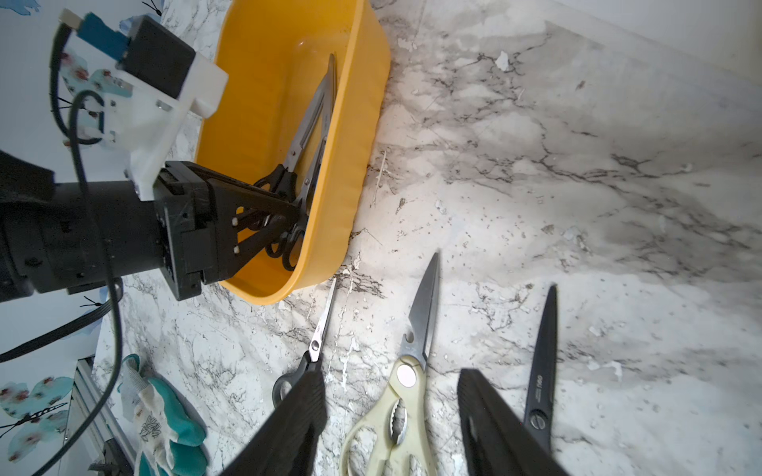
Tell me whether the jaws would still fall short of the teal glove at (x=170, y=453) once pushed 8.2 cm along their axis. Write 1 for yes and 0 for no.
1

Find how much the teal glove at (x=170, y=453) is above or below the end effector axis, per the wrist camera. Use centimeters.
down: 27 cm

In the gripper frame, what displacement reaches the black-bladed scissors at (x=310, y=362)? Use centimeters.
left: 7 cm, then down: 13 cm, then forward: 11 cm

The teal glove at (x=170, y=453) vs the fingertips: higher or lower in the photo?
lower

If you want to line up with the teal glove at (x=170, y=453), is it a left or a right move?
left

